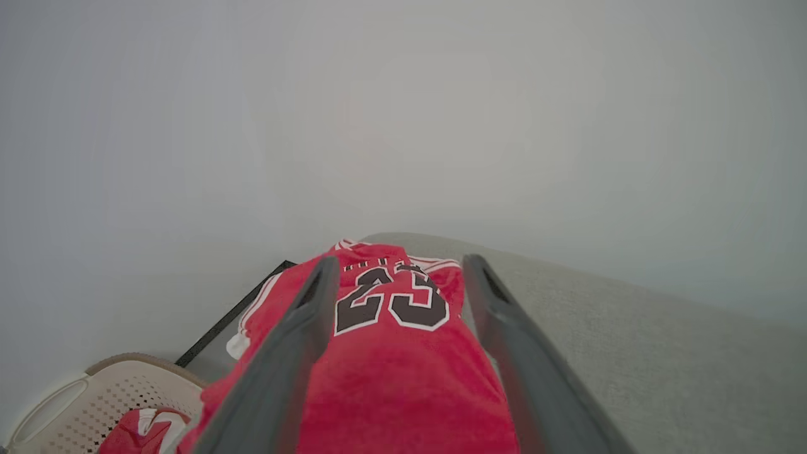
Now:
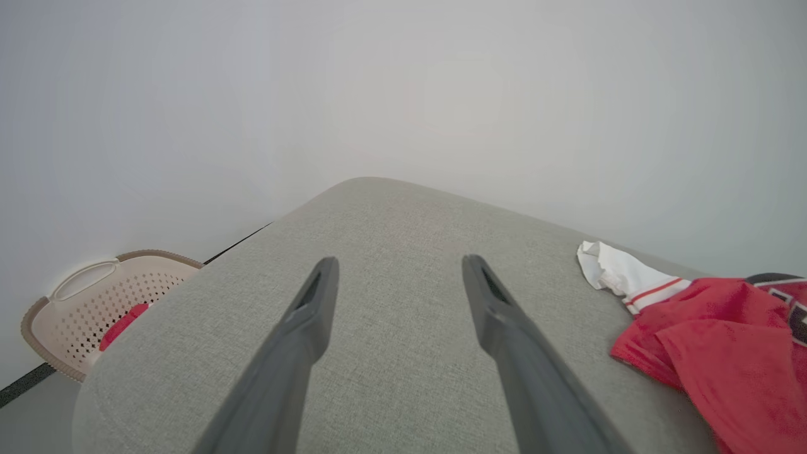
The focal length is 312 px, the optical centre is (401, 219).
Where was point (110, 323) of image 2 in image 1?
[96, 441]
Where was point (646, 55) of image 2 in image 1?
out of view
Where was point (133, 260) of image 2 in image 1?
[107, 369]
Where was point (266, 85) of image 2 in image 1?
[251, 119]
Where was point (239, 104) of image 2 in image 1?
[217, 151]
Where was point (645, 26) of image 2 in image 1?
out of view
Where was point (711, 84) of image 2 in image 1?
out of view
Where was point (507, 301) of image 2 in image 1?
on the gripper
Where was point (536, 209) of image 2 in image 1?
[641, 273]
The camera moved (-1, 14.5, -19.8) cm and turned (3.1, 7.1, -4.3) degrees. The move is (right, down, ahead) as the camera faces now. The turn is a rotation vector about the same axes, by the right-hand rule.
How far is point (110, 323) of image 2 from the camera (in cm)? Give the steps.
In image 1: (96, 441)
Lens distortion: too large to triangulate
Depth by eye ~ 58.5 cm
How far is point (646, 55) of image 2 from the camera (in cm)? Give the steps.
In image 1: out of view, so can't triangulate
Depth by eye ~ 49.4 cm
